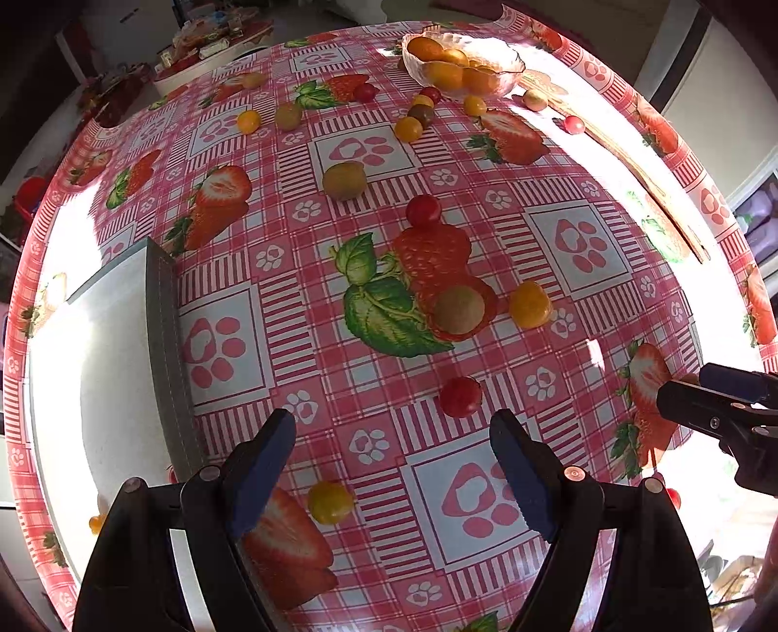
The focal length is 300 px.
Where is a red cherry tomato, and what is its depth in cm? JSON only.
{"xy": [460, 395], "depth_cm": 13.5}
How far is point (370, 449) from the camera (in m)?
0.142
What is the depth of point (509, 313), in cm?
15.5
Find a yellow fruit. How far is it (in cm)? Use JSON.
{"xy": [330, 501], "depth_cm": 12.2}
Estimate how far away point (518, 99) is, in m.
0.231
